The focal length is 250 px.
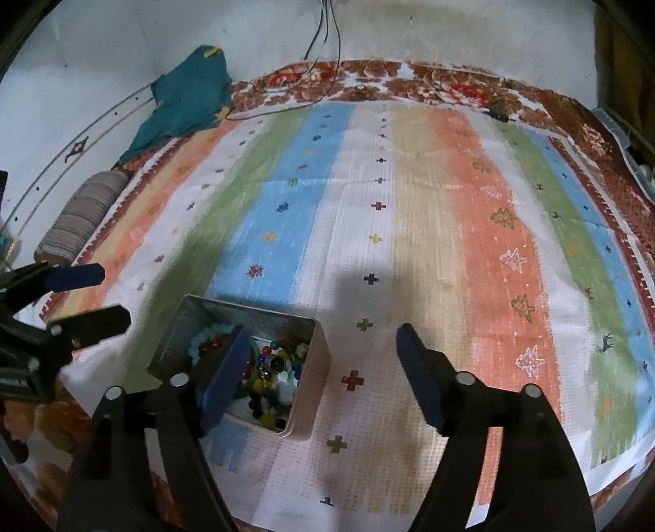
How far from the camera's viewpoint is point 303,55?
0.740 meters

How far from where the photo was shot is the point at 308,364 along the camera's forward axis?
0.534 feet

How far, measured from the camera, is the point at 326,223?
331mm

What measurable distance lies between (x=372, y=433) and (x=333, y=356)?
3.20 inches

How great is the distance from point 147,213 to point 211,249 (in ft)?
0.842

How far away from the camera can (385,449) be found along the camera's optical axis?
0.535ft

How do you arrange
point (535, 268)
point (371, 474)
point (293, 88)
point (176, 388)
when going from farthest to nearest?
point (293, 88) > point (535, 268) > point (371, 474) > point (176, 388)

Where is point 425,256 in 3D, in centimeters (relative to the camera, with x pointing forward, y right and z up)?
(28.1, 11.6, 1.3)

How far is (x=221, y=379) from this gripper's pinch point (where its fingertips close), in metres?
0.064

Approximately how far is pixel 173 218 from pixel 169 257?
10.3 cm

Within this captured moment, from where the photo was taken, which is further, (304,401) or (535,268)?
(535,268)

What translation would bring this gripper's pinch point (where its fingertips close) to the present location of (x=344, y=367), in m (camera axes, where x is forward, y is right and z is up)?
(0.085, 0.014, -0.053)

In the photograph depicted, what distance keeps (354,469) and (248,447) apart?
9.4 centimetres

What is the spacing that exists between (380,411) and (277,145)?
0.524 meters

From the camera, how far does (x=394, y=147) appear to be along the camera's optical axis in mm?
431

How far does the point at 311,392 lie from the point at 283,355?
6.5cm

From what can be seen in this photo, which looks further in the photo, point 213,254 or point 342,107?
point 342,107

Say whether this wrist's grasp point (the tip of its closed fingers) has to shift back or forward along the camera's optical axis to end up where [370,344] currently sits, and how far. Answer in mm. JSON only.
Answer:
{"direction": "forward", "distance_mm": 96}

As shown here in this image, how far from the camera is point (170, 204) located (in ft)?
1.405

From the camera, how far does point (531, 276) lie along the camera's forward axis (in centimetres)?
24.1

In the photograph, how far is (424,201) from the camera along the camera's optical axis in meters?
0.330

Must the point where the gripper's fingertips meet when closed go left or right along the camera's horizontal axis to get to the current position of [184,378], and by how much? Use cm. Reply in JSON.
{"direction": "left", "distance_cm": 5.1}

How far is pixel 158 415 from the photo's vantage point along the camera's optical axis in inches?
2.10

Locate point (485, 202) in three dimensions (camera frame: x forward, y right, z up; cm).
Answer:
(31.7, 24.0, 9.8)

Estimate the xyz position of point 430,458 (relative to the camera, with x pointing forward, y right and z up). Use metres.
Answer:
(0.151, 0.085, -0.159)

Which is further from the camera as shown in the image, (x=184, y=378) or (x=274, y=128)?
(x=274, y=128)

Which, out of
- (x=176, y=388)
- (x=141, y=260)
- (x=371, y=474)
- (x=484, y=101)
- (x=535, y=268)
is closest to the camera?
(x=176, y=388)
